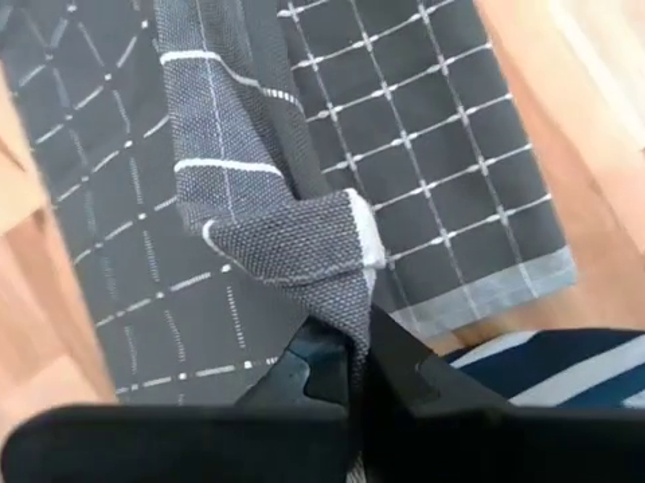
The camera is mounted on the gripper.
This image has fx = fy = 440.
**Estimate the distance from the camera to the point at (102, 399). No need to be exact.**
238 millimeters

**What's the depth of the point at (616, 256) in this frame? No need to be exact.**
272 millimeters

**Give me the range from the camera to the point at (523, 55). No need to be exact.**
260 millimeters

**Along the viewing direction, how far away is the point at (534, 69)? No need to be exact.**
262 millimeters

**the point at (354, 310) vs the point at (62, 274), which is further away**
the point at (62, 274)

